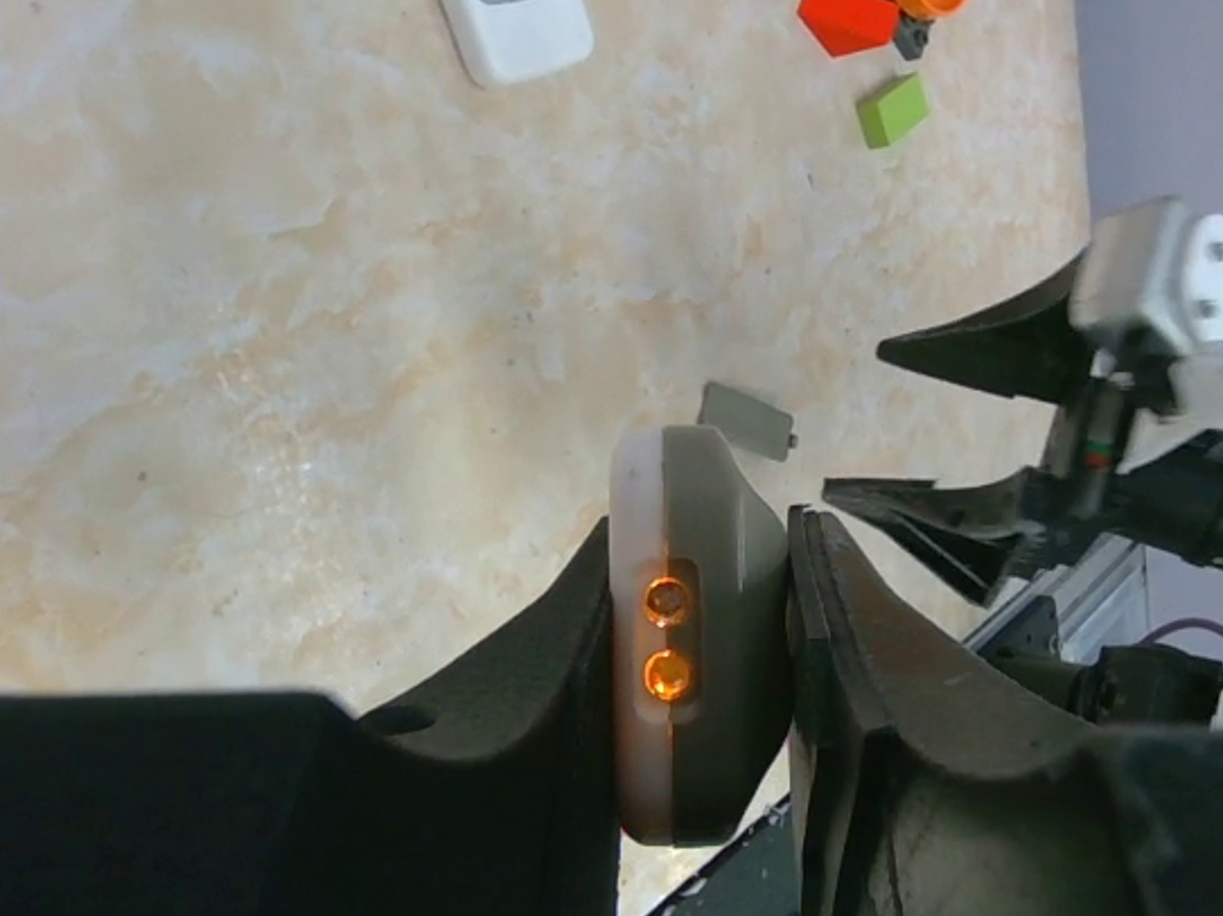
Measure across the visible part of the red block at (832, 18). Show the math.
Real size ≈ 4.9 cm
Edges: (799, 8), (891, 37)
Size in pixels = sqrt((891 - 799)^2 + (37 - 8)^2) = 96 px
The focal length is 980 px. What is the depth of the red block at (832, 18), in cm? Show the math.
Depth = focal length * real size / size in pixels = 980 * 4.9 / 96 = 50.0 cm
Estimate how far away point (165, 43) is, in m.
0.27
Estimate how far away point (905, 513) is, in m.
0.37
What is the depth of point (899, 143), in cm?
56.0
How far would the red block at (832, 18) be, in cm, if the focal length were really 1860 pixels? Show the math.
Depth = focal length * real size / size in pixels = 1860 * 4.9 / 96 = 94.9 cm
